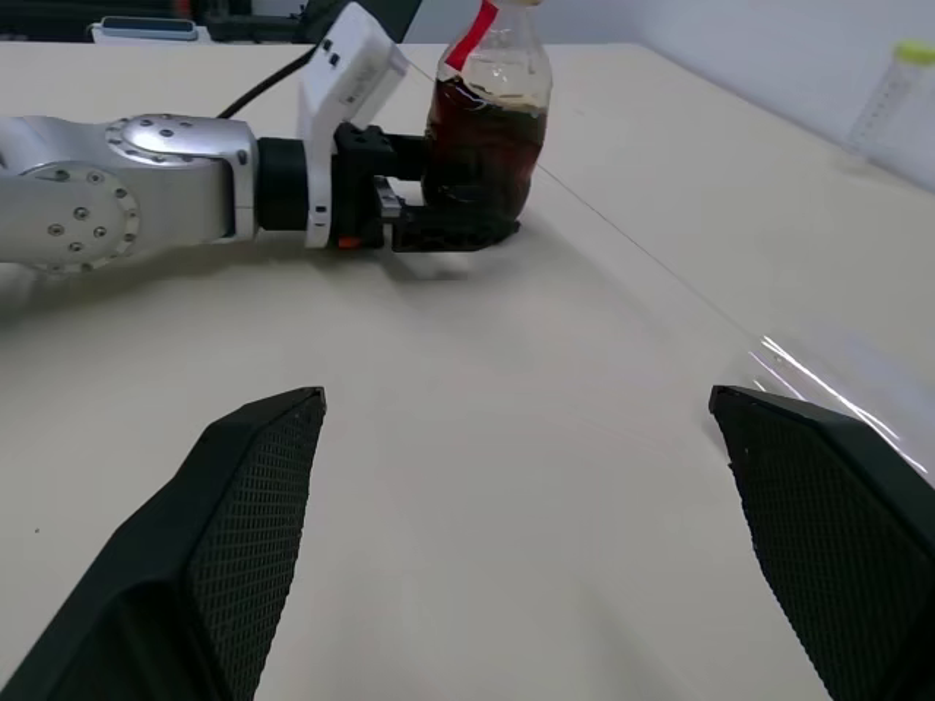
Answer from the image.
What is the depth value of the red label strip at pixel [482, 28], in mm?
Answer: 306
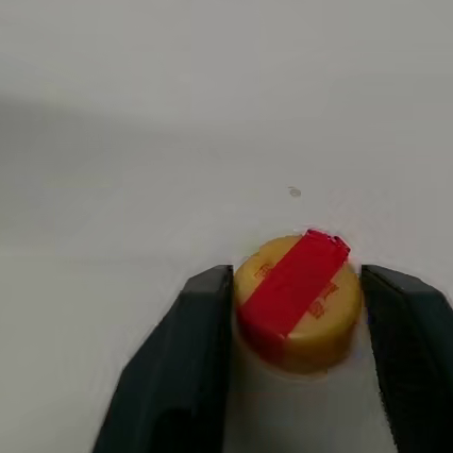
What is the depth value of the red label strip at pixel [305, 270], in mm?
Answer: 92
